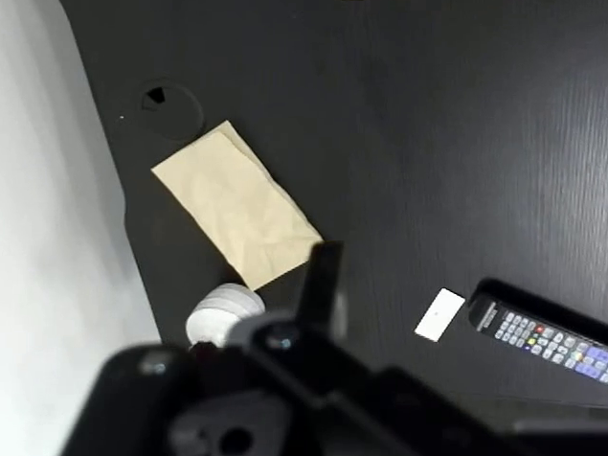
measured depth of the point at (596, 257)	62.9 centimeters.
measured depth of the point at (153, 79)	66.6 centimeters.
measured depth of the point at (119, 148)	72.5 centimeters.
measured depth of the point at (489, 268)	67.4 centimeters.
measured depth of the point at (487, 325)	68.4 centimeters.
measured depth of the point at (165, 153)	71.1 centimeters.
